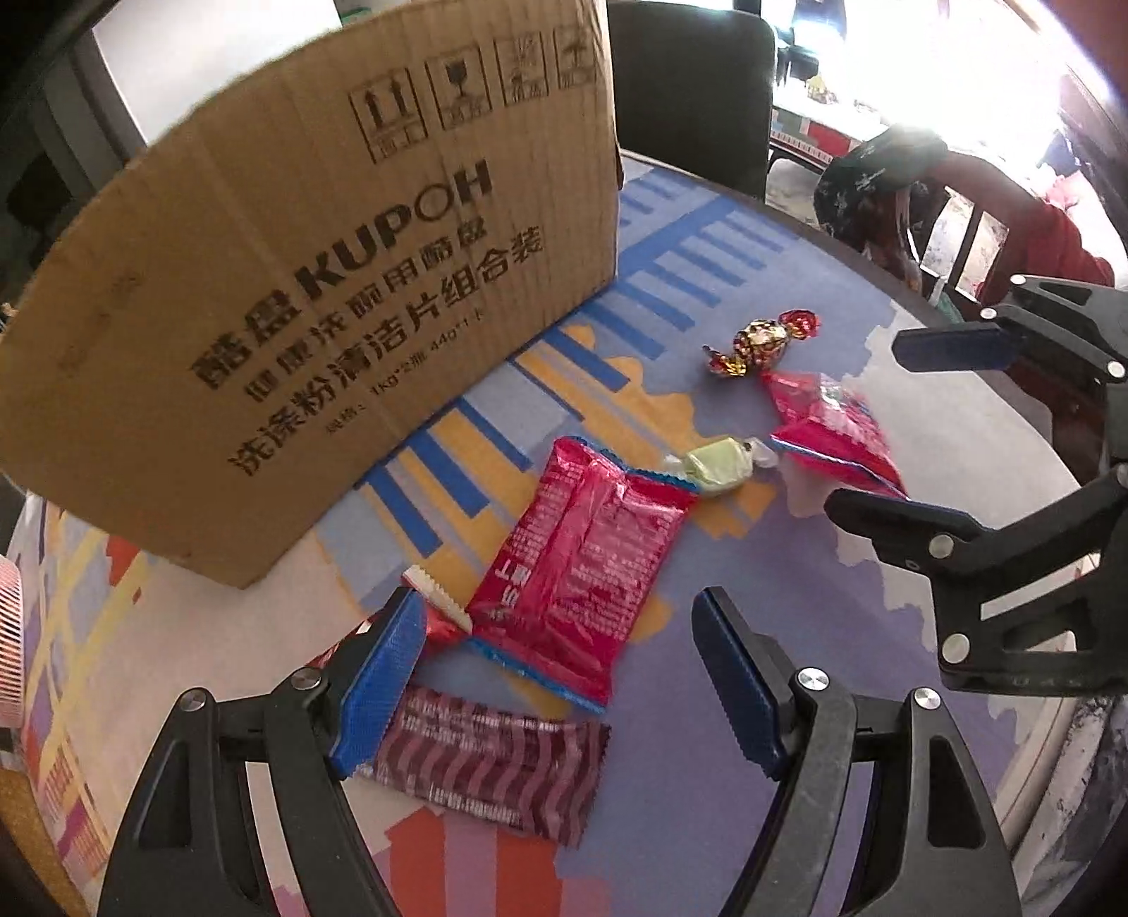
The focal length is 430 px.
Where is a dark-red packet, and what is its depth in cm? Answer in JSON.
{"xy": [554, 609], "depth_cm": 12.9}
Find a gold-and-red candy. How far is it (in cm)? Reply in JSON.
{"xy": [758, 345], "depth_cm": 15.7}
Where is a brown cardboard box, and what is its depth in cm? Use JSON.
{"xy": [358, 227], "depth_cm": 9.3}
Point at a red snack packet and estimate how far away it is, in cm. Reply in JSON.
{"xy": [832, 434], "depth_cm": 11.8}
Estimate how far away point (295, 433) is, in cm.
12.6
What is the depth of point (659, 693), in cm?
12.8
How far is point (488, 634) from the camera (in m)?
0.136
